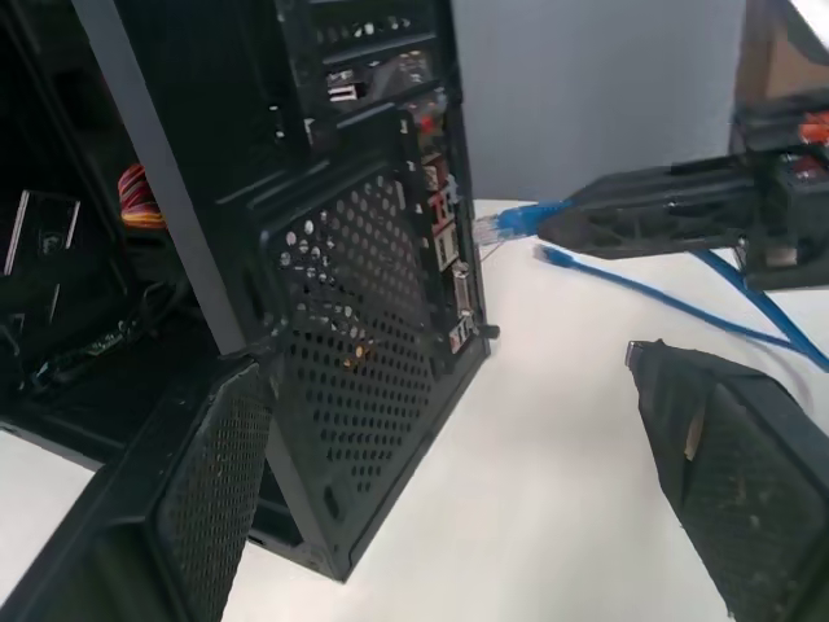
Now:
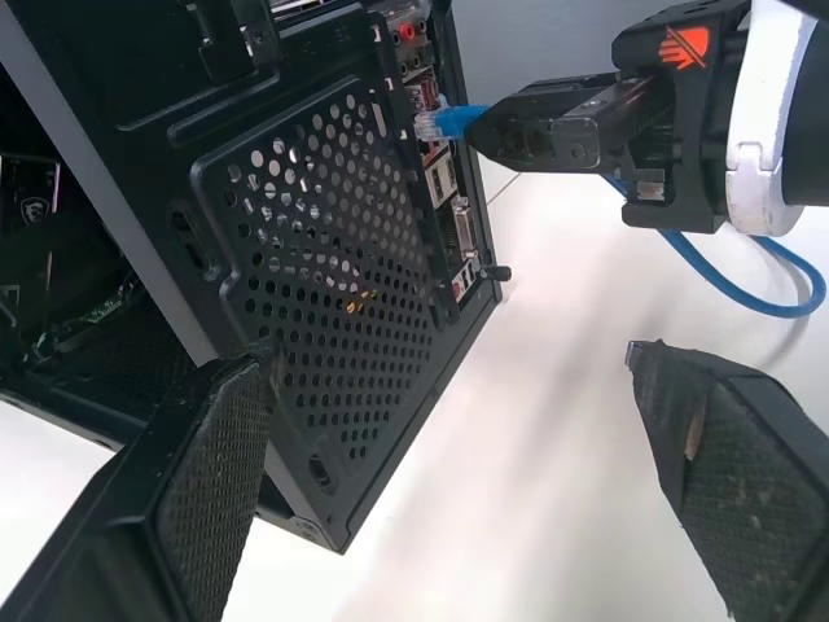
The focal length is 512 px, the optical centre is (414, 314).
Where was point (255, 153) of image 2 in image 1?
[308, 222]
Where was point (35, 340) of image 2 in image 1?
[36, 369]
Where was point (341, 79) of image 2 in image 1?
[375, 163]
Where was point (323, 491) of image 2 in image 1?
[333, 520]
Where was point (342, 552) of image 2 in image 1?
[343, 581]
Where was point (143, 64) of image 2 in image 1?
[236, 151]
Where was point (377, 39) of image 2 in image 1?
[404, 131]
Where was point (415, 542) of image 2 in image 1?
[411, 573]
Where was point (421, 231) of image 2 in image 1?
[427, 290]
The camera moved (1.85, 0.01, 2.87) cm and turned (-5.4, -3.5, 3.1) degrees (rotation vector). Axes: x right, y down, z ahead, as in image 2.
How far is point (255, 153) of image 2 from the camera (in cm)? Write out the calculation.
Match in image 1: (308, 222)
Lens distortion: small
With the camera's turn undone = (308, 222) rotated by (5.4, 3.5, -3.1) degrees = (332, 178)
Disparity in x = 332 - 255 = 77 px
Pixels from centre = 332 - 414 = -82 px
Depth = (focal length * move right - pixels from centre * move ahead) / disparity = (512 * 1.85 - (-82) * 2.87) / 77 = (947.2 - (-235.34)) / 77 = 1182.54 / 77 = 15.4 cm
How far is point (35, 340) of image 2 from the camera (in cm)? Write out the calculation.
Match in image 1: (36, 369)
Lens distortion: small
With the camera's turn undone = (36, 369) rotated by (5.4, 3.5, -3.1) degrees = (87, 338)
Disparity in x = 87 - 35 = 52 px
Pixels from centre = 87 - 414 = -327 px
Depth = (focal length * move right - pixels from centre * move ahead) / disparity = (512 * 1.85 - (-327) * 2.87) / 52 = (947.2 - (-938.49)) / 52 = 1885.69 / 52 = 36.3 cm
